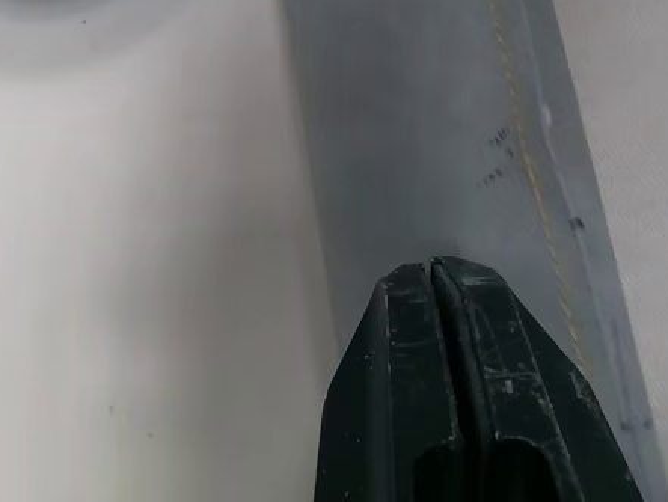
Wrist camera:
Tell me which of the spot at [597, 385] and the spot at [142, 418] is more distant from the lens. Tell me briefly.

The spot at [142, 418], I'd say.

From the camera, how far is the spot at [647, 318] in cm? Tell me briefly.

That's 10.4cm.

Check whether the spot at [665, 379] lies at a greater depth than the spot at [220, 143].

no

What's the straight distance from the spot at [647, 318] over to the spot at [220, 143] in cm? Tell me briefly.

Estimated: 11.0cm.

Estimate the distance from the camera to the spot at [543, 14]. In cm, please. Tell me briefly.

Around 9.7cm.

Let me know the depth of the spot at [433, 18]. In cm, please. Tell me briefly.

Maybe 10.5cm.

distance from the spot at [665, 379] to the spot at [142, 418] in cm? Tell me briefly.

roughly 13.2cm

